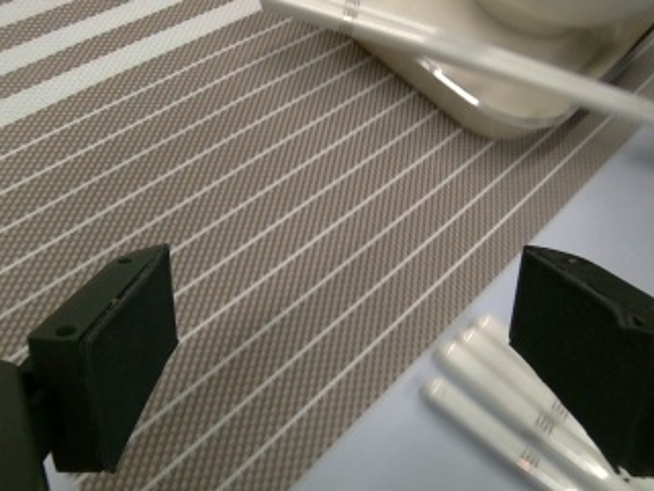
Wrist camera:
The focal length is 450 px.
[request] Distance from camera: which is greater, the striped placemat at (176, 154) or pixel (70, 455)? Reply in plain English.
[reply] Of the striped placemat at (176, 154) and pixel (70, 455), the more distant from the viewpoint is the striped placemat at (176, 154).
[request] Figure out whether pixel (530, 93) or pixel (372, 326) is nearer the camera. Reply in plain English.
[reply] Between pixel (372, 326) and pixel (530, 93), the one closer to the camera is pixel (372, 326).
[request] In terms of distance from the camera, does pixel (407, 285) exceed pixel (342, 72)? True or false?
[reply] false
[request] Quick check: how far is the striped placemat at (176, 154) from pixel (372, 326)? Reply in plain English.
[reply] The direct distance between the striped placemat at (176, 154) and pixel (372, 326) works out to 0.090m.
[request] Which one's further back, pixel (518, 125) or pixel (614, 50)? Reply in plain English.
[reply] Ranking pixel (518, 125) and pixel (614, 50) by depth, the farther comes out as pixel (614, 50).
